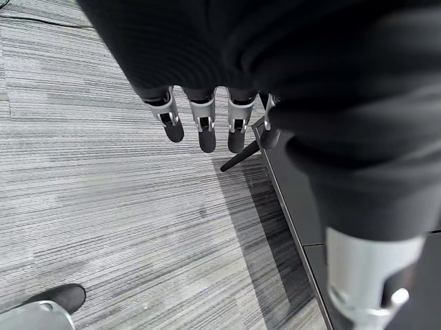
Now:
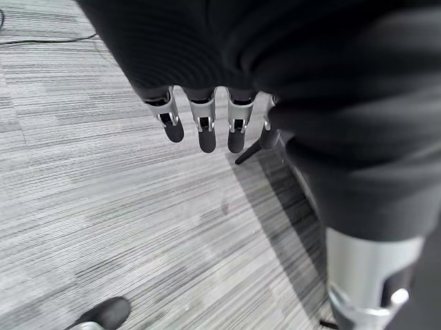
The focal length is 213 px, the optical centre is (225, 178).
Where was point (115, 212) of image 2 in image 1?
[88, 197]
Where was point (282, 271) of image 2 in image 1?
[250, 283]
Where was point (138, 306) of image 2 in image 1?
[95, 297]
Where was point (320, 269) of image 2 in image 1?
[286, 287]
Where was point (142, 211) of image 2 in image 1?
[117, 201]
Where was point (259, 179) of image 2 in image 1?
[241, 188]
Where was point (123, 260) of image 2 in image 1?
[88, 247]
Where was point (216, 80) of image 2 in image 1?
on the gripper
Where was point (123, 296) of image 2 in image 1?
[81, 284]
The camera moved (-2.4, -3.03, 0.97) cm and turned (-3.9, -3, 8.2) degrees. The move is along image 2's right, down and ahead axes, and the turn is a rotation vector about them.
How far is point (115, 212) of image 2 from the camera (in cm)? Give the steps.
Match in image 1: (88, 197)
Lens distortion: small
Without the rotation = (88, 197) rotated by (3.9, 3, -8.2) degrees = (107, 200)
Shift in y = 200 - 212 = -12 px
Pixels from centre = 200 - 178 = 22 px
Depth = (focal length * move down - pixels from centre * move ahead) / shift = (213 * (-3.03) - 22 * 0.97) / (-12) = (-645.39 - 21.34) / (-12) = -666.73 / (-12) = 55.6 cm
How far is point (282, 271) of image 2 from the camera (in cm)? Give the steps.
Match in image 1: (250, 283)
Lens distortion: small
Without the rotation = (250, 283) rotated by (3.9, 3, -8.2) degrees = (274, 261)
Shift in y = 261 - 271 = -10 px
Pixels from centre = 261 - 178 = 83 px
Depth = (focal length * move down - pixels from centre * move ahead) / shift = (213 * (-3.03) - 83 * 0.97) / (-10) = (-645.39 - 80.51) / (-10) = -725.9 / (-10) = 72.6 cm
